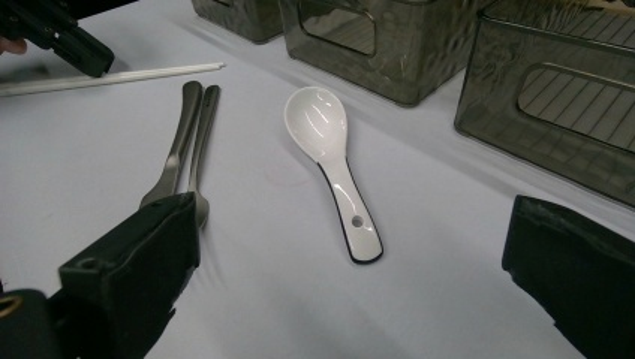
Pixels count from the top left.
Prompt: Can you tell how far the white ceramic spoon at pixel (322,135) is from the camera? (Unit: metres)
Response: 0.229

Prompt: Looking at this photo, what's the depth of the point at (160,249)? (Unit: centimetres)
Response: 7.2

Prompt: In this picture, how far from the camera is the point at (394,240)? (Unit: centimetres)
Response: 17.2

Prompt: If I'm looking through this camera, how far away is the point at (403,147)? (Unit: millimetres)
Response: 218

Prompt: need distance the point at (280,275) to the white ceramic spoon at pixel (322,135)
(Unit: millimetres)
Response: 105

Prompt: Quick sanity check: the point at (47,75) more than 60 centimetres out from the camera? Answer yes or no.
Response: No

